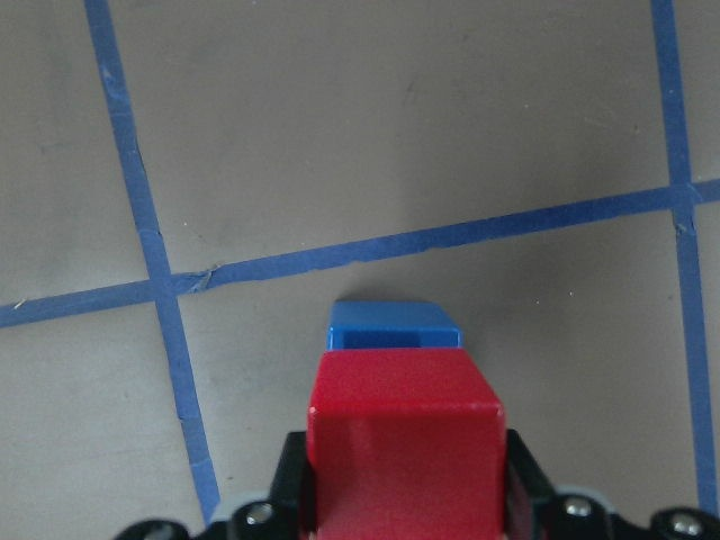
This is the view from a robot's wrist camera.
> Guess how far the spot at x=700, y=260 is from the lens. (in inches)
Maybe 9.4 inches.
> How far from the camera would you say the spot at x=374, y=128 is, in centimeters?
About 22.9 centimeters.
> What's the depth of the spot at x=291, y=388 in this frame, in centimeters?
About 24.2 centimeters.
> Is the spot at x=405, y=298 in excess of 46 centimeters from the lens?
no
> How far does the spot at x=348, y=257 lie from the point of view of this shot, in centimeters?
23.5 centimeters or so.
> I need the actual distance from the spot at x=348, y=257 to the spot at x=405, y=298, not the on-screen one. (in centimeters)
Close to 3.2 centimeters.
